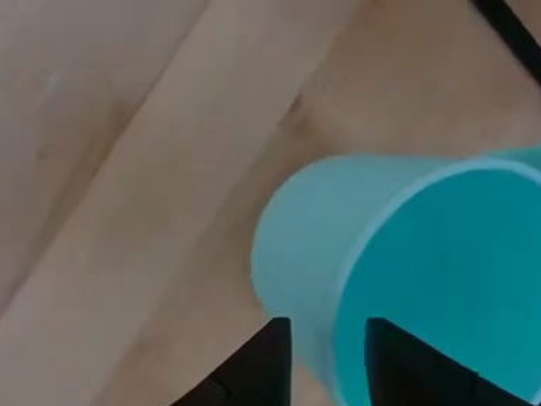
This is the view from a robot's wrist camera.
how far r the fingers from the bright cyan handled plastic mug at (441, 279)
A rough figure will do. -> Around 8 centimeters, I'd say.
